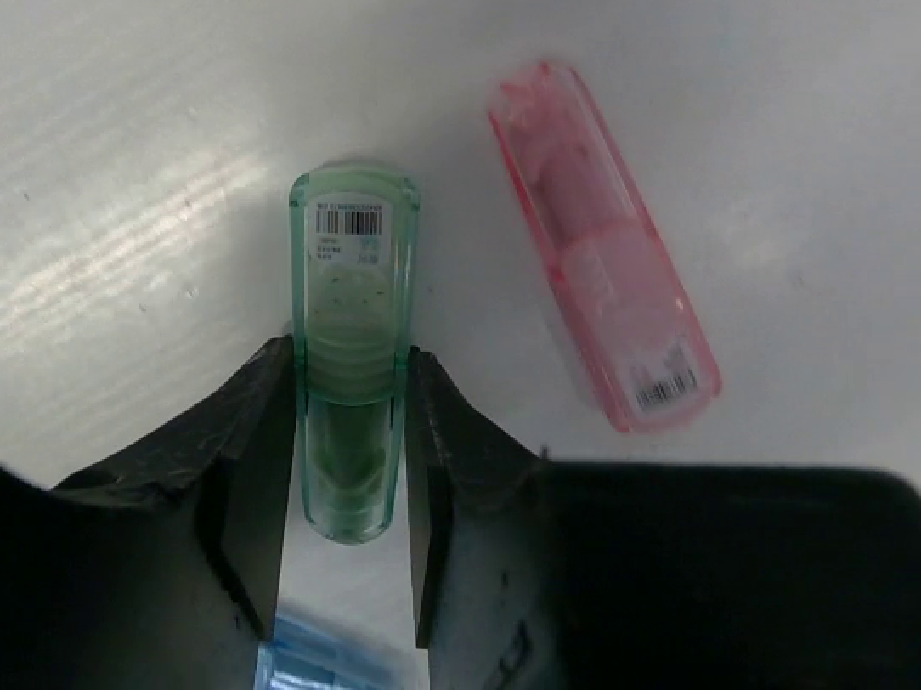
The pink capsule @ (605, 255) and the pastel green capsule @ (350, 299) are six centimetres apart.
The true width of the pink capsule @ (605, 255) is three centimetres.
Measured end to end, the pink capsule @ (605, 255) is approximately eight centimetres.
